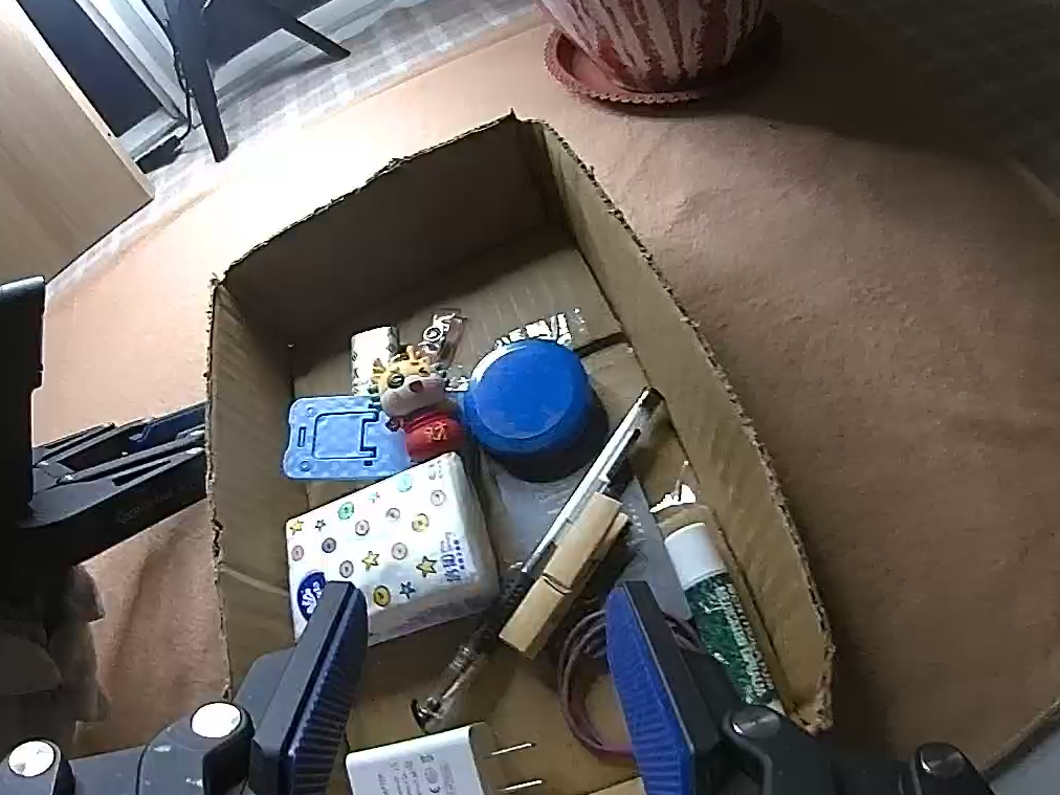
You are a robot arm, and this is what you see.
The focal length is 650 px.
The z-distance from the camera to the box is 19.0 centimeters.
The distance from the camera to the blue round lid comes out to 24.2 centimeters.
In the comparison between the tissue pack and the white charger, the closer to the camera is the white charger.
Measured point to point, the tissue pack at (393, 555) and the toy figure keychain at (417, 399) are 6.1 centimeters apart.
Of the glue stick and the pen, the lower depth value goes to the glue stick.
